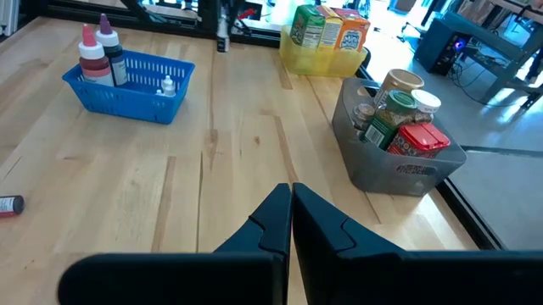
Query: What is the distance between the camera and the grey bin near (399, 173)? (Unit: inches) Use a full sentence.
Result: The grey bin near (399, 173) is at a depth of 14.3in.
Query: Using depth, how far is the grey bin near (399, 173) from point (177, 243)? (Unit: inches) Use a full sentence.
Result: The grey bin near (399, 173) and point (177, 243) are 11.2in apart.
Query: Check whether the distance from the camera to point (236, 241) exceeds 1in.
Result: Yes
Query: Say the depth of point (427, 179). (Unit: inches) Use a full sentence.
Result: Looking through the camera, point (427, 179) is about 14.7in away.
